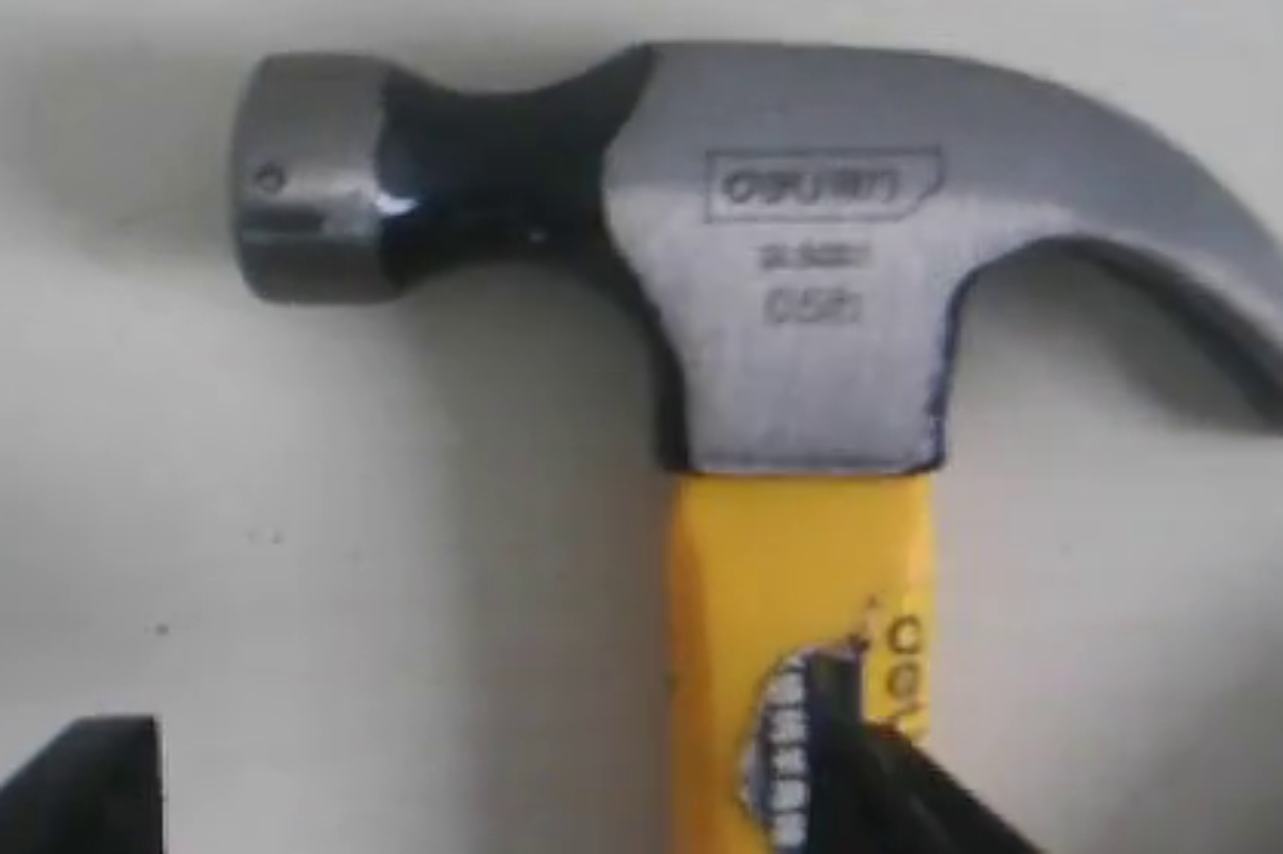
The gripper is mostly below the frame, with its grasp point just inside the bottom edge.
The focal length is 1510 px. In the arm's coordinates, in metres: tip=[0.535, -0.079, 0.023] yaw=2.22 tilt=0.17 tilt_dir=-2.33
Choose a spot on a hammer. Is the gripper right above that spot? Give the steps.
Hammer: pixel (790, 210)
Where the gripper would land: (509, 658)
Gap right in the image: about 0.023 m
Gap up in the image: about 0.048 m
Image right, in the arm's axes = (cos(yaw), sin(yaw)) = (cos(2.22), sin(2.22)) = (-0.605, 0.797)
Image up, in the arm's axes = (-sin(yaw), cos(yaw)) = (-0.797, -0.605)
Move = gap right * image right + gap up * image up = 0.023 * (-0.605, 0.797) + 0.048 * (-0.797, -0.605) = (-0.052, -0.011) m
Target = tip + move = (0.535, -0.079) + (-0.052, -0.011) = (0.483, -0.090) m
Length of the move = sqrt((-0.052)^2 + (-0.011)^2) = 0.053 m
Lined up (within 0.02 m)? 0.053 >= 0.02, so no
